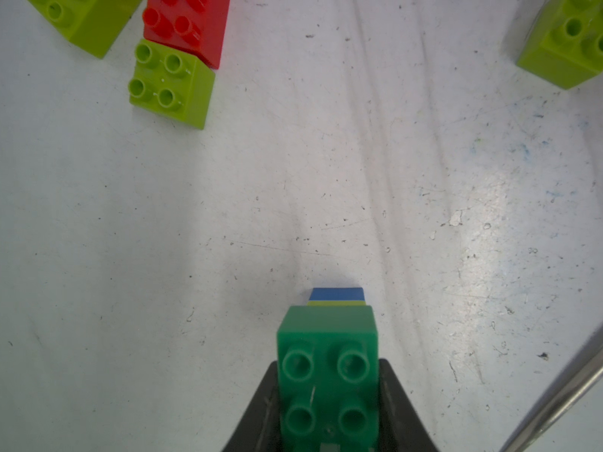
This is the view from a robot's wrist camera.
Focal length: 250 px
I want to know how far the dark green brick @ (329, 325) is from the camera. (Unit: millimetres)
75
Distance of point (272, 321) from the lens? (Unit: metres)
0.155
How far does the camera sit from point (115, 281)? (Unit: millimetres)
167
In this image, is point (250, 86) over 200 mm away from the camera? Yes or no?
No.
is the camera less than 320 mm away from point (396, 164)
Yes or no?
Yes.
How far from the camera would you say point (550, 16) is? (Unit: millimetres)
107
